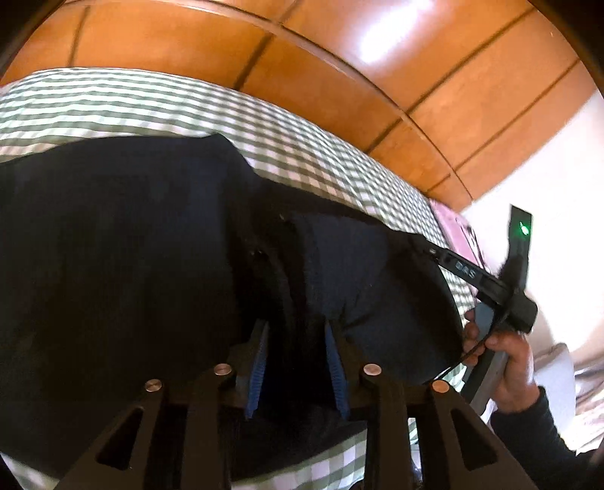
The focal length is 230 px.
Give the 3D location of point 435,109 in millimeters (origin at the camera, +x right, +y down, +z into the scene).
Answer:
(367, -407, 447)

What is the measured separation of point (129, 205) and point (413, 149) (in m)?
0.709

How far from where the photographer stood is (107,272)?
11.1 centimetres

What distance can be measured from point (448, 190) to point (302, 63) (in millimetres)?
777

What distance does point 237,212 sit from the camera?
0.616ft

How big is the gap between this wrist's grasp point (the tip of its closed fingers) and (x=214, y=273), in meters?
0.070

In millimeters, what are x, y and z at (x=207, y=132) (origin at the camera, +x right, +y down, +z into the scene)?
(-113, -156, 235)

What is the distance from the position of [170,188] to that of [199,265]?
0.073 metres

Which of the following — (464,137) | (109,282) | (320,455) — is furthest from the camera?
(464,137)

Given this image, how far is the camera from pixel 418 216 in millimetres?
523

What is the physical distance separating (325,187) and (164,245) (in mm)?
237

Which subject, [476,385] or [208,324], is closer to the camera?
[208,324]

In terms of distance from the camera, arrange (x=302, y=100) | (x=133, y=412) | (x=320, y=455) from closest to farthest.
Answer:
1. (x=133, y=412)
2. (x=320, y=455)
3. (x=302, y=100)

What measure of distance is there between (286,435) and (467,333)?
22.0 cm

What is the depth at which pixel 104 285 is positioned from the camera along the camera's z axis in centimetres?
10.7

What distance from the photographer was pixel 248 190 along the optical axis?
0.205 metres

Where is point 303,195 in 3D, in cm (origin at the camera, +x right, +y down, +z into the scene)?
(0.4, -7.4, 26.1)

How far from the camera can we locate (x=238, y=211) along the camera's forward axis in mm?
189

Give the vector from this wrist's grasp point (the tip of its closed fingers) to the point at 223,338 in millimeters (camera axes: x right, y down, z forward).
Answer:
(-50, 17, 9)

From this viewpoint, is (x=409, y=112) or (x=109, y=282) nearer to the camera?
(x=109, y=282)

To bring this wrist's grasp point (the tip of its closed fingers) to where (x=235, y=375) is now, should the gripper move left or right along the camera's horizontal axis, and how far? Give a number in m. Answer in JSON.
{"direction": "left", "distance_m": 0.023}

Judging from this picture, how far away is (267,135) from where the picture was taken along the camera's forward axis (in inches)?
11.93

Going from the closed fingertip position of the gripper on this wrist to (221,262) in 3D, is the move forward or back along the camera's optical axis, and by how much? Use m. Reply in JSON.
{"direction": "forward", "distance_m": 0.031}

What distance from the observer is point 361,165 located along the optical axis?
45.1 cm

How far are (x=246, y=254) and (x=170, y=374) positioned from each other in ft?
0.338

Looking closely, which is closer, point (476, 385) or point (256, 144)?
point (476, 385)

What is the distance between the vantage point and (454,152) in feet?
1.968
